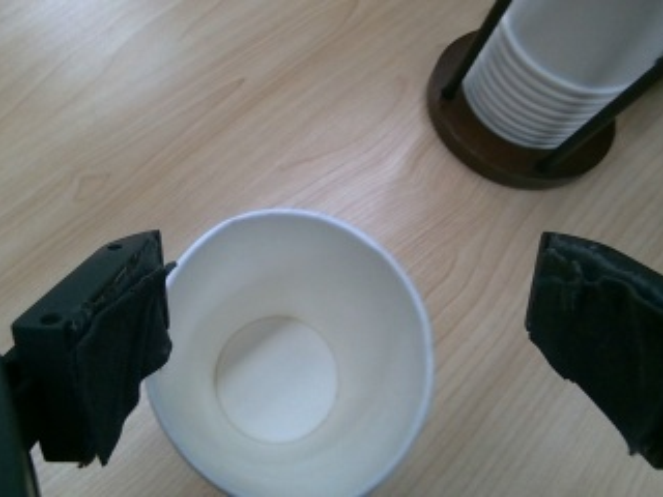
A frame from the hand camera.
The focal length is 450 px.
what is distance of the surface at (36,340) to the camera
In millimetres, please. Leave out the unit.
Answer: 60
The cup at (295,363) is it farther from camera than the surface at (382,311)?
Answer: Yes.
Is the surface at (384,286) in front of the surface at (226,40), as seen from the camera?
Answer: Yes.
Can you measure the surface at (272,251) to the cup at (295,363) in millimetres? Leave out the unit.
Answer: 79
